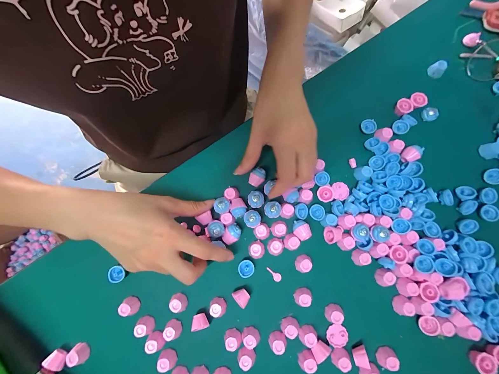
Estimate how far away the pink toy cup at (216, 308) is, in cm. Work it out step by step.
Edges: (217, 296), (217, 317)
Physical size ~ 2.4 cm
Size in pixels = 317 - 296 = 21 px
Focal length ~ 210 px
Distance = focal length * physical size / size in pixels = 210 * 2.4 / 21 = 24.0 cm
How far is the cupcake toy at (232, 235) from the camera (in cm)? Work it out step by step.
Edges: (222, 240), (240, 228)
Physical size ~ 2.7 cm
Size in pixels = sqrt((240 - 222)**2 + (240 - 228)**2) = 22 px
Distance = focal length * physical size / size in pixels = 210 * 2.7 / 22 = 25.8 cm
